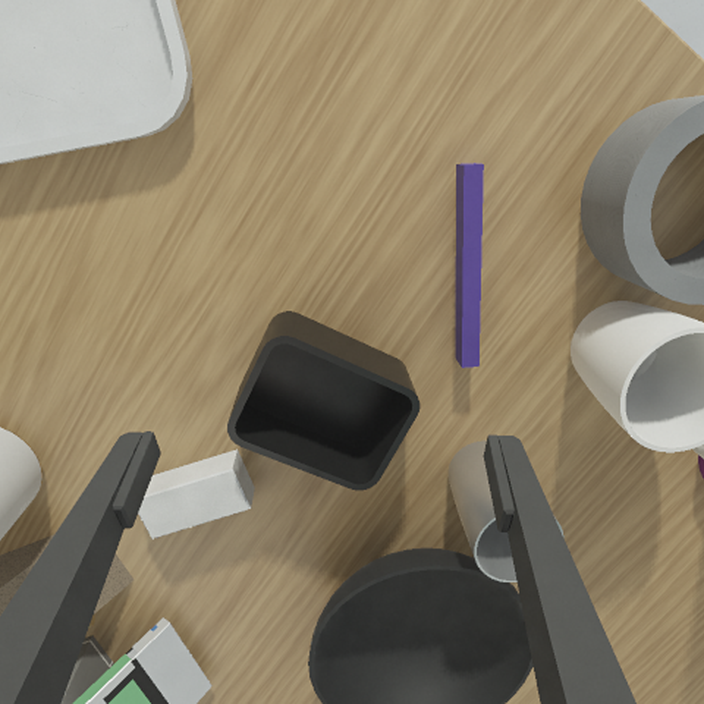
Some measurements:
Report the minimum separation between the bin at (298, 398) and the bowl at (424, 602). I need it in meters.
0.059
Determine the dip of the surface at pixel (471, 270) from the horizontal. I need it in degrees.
1
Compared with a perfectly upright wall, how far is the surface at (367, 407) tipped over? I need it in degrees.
90
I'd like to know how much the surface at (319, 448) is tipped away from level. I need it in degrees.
90
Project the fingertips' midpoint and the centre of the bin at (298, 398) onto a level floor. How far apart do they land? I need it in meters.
0.081
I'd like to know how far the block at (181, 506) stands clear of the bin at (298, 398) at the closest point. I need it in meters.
0.029
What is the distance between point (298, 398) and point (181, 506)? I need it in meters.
0.098
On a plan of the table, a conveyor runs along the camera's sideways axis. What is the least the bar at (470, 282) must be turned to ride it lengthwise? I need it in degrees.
86
